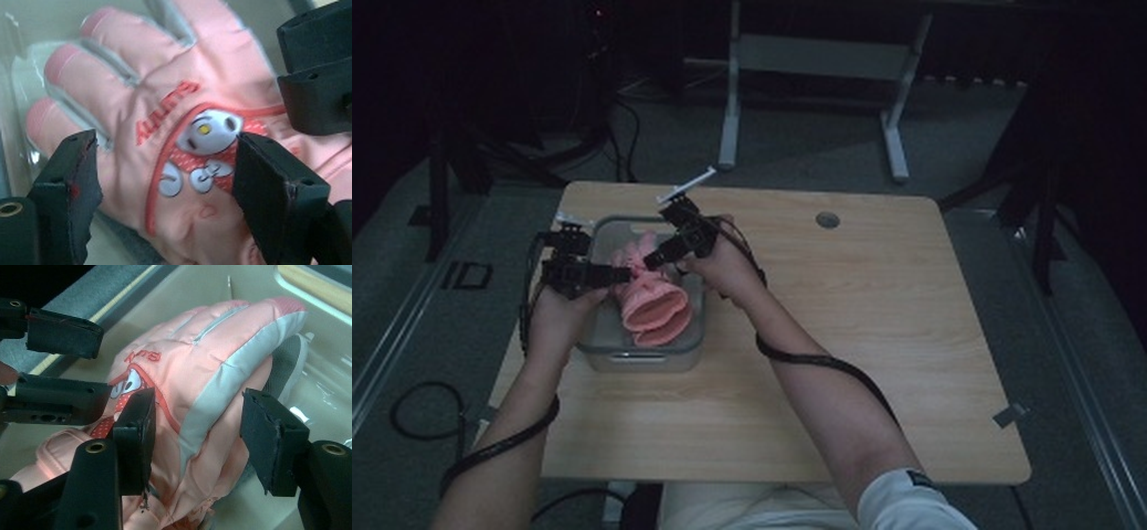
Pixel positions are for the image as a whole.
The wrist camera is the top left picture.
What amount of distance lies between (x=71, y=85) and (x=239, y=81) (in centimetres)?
7.4

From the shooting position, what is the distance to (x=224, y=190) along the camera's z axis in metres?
0.116

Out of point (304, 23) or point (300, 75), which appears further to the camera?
point (304, 23)

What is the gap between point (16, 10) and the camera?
0.597ft

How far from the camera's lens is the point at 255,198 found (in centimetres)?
8.7

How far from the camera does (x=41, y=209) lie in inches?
2.74

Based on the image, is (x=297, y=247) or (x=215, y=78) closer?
(x=297, y=247)

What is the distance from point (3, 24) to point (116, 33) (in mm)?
88

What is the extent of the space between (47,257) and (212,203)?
64 mm

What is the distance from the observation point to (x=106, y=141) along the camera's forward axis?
0.127 metres

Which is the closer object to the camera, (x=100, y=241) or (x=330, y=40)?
(x=330, y=40)

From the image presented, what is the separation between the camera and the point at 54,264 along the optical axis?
73 mm

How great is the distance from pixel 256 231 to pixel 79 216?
0.049m

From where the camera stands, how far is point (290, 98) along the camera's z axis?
4.47 inches

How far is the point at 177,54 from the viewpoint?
0.128 m

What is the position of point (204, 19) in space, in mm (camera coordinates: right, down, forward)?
(11, -47, 133)

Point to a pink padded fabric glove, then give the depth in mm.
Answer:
(178, 118), 116 mm

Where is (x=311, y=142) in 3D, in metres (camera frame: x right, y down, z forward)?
(0.049, 0.004, 0.119)
